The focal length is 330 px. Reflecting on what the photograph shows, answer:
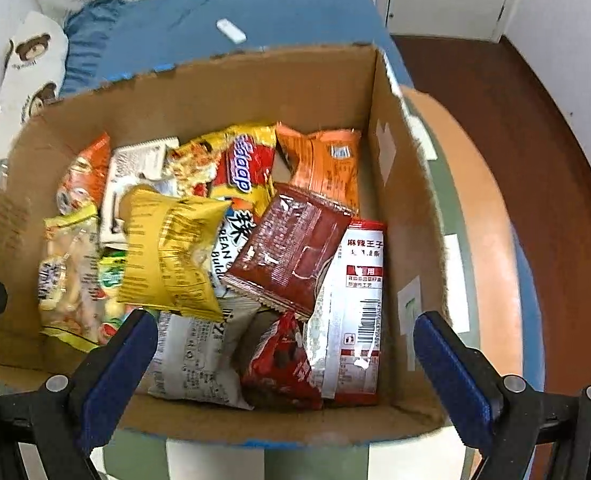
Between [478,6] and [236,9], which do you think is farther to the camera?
[478,6]

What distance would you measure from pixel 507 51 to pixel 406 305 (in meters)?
2.19

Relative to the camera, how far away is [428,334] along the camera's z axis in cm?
10.0

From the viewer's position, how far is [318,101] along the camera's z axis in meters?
0.26

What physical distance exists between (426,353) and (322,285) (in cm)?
12.9

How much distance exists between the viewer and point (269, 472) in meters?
0.20

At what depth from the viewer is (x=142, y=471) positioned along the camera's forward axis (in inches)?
8.13

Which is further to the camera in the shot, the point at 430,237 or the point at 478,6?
the point at 478,6

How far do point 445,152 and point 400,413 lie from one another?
218 millimetres

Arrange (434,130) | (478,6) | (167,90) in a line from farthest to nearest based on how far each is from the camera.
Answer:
(478,6)
(434,130)
(167,90)

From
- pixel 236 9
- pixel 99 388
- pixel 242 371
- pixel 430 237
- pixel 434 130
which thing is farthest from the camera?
pixel 236 9

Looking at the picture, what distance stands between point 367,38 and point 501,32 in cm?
138.0

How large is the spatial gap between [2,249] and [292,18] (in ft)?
3.49

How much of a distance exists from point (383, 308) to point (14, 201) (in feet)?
1.08

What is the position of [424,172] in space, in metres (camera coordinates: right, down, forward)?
(0.067, -0.034, 0.159)

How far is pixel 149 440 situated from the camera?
21.3 centimetres

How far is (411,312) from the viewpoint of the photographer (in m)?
0.18

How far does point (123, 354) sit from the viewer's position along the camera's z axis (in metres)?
0.08

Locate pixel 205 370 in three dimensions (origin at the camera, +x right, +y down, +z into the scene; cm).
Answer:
(-5.5, 8.2, 19.0)

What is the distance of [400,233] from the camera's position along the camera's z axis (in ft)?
0.67

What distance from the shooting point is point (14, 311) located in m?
0.21

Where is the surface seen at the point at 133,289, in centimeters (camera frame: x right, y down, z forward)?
(-10.5, 3.4, 19.6)

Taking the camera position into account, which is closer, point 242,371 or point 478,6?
point 242,371
